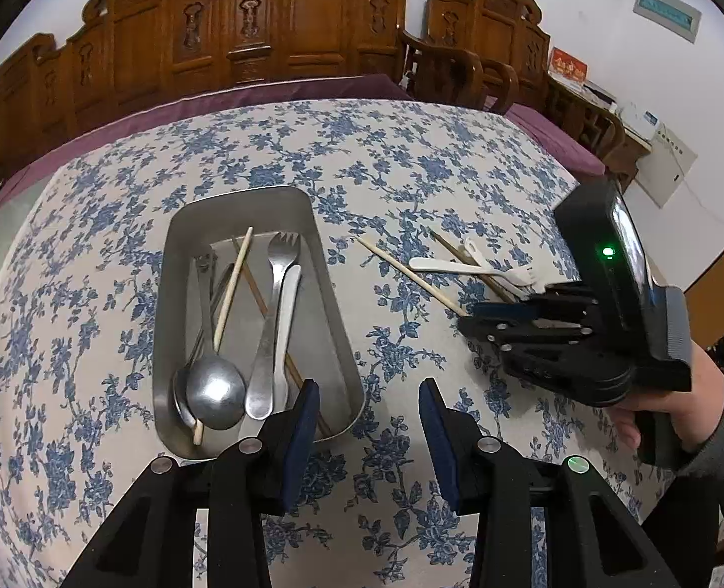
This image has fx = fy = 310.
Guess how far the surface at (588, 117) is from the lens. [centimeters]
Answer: 93.2 centimeters
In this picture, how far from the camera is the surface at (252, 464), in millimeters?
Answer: 70 millimeters
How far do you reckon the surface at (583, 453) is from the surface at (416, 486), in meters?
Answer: 0.160 meters
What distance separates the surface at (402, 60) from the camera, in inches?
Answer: 37.7 inches
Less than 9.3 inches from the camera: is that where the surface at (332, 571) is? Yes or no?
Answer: Yes
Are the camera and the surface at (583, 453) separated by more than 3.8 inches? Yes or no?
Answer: Yes
